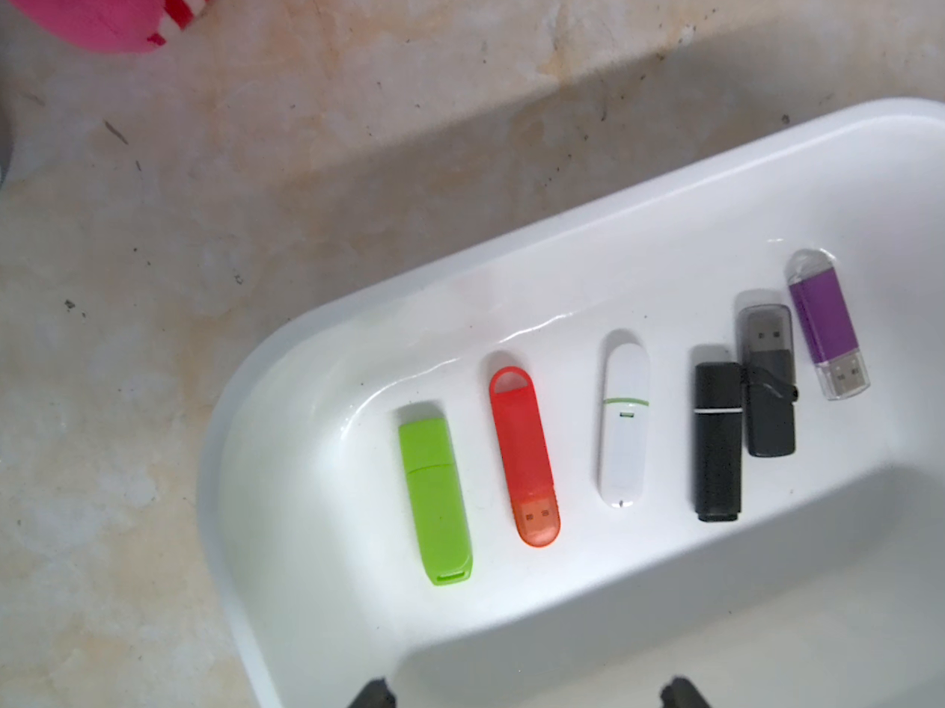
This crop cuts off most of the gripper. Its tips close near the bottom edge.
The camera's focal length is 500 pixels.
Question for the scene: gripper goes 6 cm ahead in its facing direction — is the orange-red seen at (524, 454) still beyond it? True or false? True.
